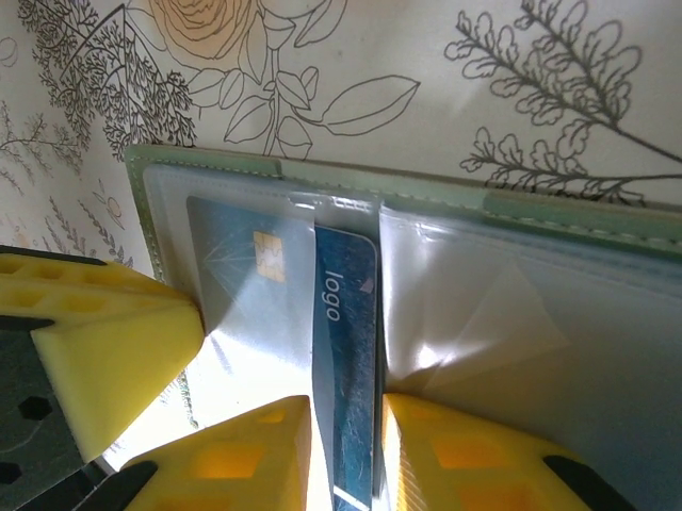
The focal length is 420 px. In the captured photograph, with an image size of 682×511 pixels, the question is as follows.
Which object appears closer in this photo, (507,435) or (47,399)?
(507,435)

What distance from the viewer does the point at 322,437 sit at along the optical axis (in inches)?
4.29

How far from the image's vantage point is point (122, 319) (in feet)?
0.323

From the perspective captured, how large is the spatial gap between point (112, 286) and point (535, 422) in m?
0.109

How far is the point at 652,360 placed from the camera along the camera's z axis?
0.190 feet

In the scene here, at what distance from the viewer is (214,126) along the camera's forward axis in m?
0.097

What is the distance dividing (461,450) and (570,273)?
0.034 metres

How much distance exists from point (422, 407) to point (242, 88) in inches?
2.95

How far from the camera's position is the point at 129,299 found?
10.7 centimetres

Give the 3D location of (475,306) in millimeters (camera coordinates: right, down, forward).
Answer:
(22, 9, 71)

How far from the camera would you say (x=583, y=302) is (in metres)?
0.061

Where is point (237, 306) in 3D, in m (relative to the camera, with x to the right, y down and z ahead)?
(-0.029, 0.014, 0.113)

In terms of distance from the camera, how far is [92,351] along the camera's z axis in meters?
0.092

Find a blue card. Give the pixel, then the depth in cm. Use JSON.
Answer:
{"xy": [343, 319], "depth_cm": 9.0}

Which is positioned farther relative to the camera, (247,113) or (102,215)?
(102,215)

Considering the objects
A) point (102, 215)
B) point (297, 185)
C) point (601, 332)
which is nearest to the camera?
point (601, 332)

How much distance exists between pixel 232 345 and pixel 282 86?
0.246ft

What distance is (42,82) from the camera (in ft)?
0.459
